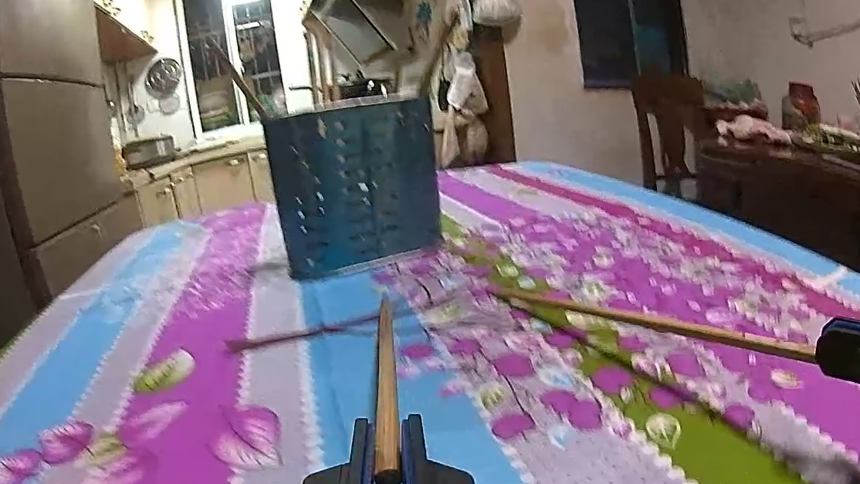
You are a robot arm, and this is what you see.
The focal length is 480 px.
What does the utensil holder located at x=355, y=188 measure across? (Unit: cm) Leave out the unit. 14.0
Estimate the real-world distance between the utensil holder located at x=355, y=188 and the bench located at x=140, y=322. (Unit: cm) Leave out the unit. 21.5
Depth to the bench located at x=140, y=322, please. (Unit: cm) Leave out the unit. 36.9
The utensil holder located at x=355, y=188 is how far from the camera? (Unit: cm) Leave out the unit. 38.1
